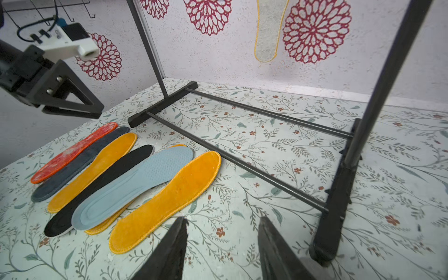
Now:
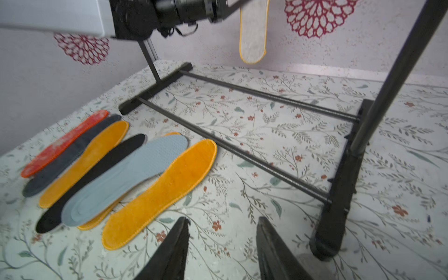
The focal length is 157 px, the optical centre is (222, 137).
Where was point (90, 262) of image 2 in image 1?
[96, 265]
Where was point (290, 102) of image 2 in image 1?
[289, 119]
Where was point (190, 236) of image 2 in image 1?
[194, 241]
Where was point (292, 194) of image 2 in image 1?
[292, 203]
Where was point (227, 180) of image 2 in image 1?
[230, 190]
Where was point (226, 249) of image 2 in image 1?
[230, 254]
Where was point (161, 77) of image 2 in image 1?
[168, 93]
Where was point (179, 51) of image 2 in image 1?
[185, 71]
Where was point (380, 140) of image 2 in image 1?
[372, 156]
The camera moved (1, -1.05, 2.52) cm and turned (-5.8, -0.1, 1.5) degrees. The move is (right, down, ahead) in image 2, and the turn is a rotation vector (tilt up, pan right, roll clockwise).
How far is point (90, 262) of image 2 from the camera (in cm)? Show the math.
In image 1: (96, 265)
Lens distortion: small, but non-square pixels can throw off triangulation
Depth ≈ 24.0 cm
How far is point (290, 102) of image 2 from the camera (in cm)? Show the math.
In image 1: (289, 119)
Lens distortion: small
With the camera's turn undone = (289, 119) rotated by (5.8, 0.1, -1.5) degrees = (290, 101)
Shift in y = 101 - 102 = -1 px, too small to triangulate
Depth ≈ 39.1 cm
